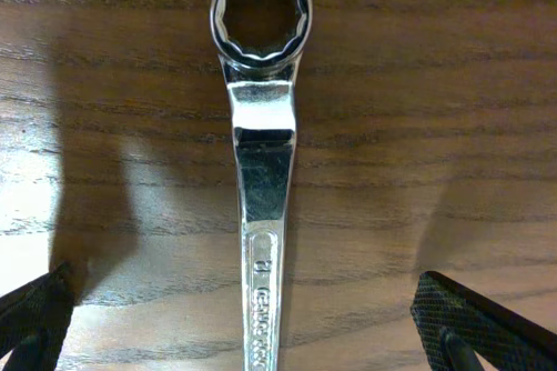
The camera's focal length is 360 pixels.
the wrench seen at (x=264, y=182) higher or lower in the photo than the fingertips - Higher.
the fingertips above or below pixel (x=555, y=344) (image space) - Above.
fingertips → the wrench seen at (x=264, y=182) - 3.5 centimeters.
